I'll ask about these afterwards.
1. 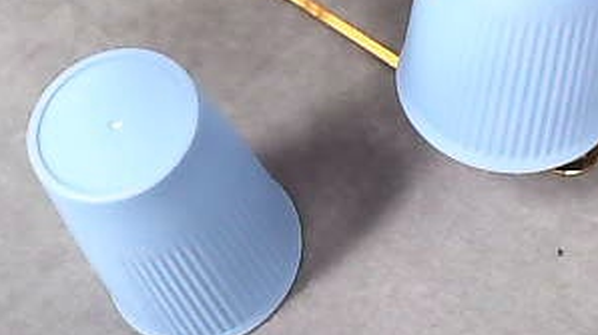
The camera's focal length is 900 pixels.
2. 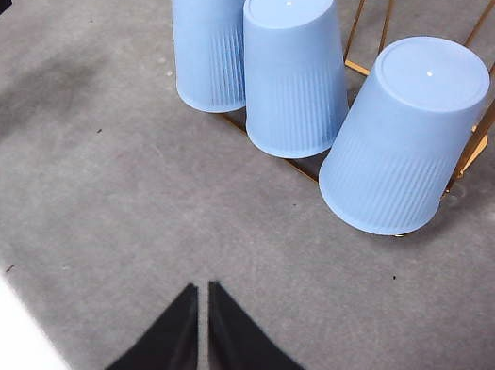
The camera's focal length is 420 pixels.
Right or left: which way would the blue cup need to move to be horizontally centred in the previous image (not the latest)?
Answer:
Right
